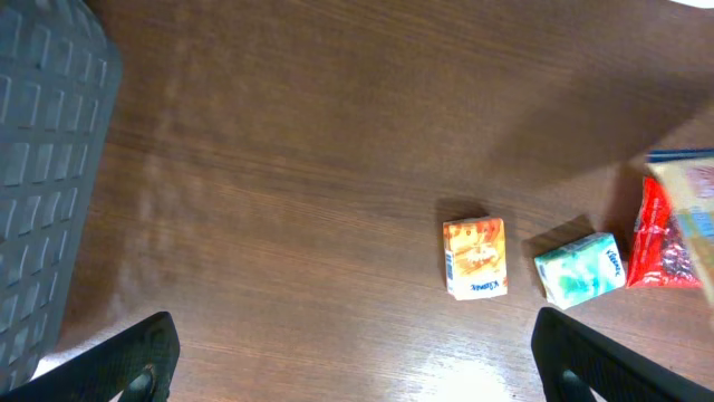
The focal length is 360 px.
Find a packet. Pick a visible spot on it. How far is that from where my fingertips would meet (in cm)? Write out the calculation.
Where the fingertips would meet: pixel (355, 330), depth ≈ 9.5 cm
Packet: pixel (474, 236), depth ≈ 34.7 cm
Ahead = object depth - fingertip depth = 34.7 - 9.5 = 25.2 cm
Right of the fingertips ≈ 11.2 cm
Down from the fingertips ≈ -0.1 cm
Total distance = √(ahead² + right² + down²) = √(25.2² + 11.2² + (-0.1)²) = 27.6 cm
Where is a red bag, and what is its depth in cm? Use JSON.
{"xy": [661, 262], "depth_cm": 35.7}
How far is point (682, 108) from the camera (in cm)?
37.8
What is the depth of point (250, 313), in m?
0.36
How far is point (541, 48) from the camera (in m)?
0.36
